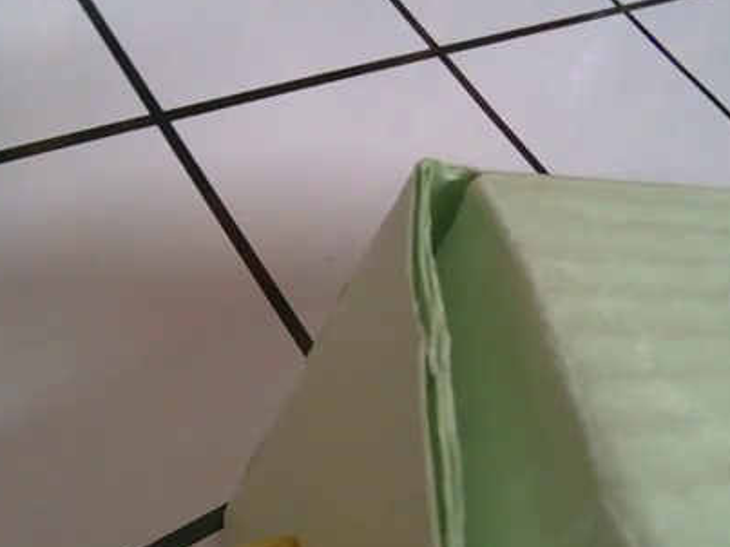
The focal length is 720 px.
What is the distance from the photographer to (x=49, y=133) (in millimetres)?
176

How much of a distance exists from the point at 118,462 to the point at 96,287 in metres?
0.041

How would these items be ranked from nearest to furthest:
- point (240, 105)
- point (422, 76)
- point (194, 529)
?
point (194, 529)
point (240, 105)
point (422, 76)

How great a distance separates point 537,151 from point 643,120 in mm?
53

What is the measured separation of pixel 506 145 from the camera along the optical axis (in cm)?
22.6

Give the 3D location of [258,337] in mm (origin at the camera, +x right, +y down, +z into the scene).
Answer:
(-24, 15, 161)

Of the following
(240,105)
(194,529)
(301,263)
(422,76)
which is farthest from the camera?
(422,76)

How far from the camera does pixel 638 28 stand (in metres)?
0.291

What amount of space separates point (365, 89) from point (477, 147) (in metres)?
0.038

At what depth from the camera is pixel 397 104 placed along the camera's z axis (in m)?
0.221

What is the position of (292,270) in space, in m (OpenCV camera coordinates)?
(-0.018, -0.001, 0.175)

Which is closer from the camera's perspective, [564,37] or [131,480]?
[131,480]

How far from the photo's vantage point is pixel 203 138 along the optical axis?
0.624 feet

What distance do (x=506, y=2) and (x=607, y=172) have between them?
0.082 meters

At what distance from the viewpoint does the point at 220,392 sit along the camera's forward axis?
0.151 m

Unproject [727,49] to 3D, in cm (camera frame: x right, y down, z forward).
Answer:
(14.8, -9.1, 30.3)

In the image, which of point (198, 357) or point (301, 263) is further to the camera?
point (301, 263)

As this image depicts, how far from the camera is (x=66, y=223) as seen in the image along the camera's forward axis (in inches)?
6.40

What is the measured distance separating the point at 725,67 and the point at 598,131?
0.290 ft

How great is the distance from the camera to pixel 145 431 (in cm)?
14.1

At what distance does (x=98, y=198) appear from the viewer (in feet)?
0.555

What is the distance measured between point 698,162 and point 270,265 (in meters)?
0.162

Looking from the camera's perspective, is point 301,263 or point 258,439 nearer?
point 258,439
